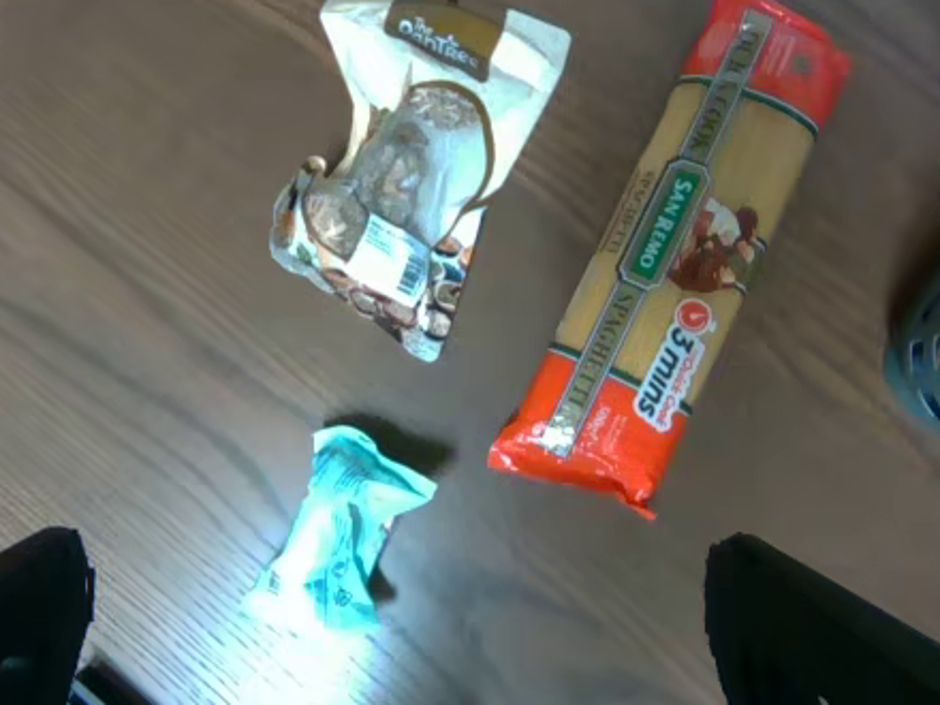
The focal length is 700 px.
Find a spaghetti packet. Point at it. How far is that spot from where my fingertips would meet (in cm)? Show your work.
Where the fingertips would meet: pixel (389, 569), depth ≈ 9.5 cm
Spaghetti packet: pixel (592, 432), depth ≈ 38.2 cm
Ahead = object depth - fingertip depth = 38.2 - 9.5 = 28.7 cm
Right of the fingertips ≈ 10.9 cm
Down from the fingertips ≈ 2.6 cm
Total distance = √(ahead² + right² + down²) = √(28.7² + 10.9² + 2.6²) = 30.8 cm
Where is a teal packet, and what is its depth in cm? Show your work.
Location: (308, 592)
Edge pixels: (304, 630), (379, 450)
Span in the image = √((379 - 304)² + (630 - 450)²) = 195 px
Real span ≈ 10.5 cm
Distance = focal length · real span / span in the image = 700 · 10.5 / 195 = 37.7 cm
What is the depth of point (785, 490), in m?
0.400
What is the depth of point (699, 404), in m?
0.410
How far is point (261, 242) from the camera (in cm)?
44.5
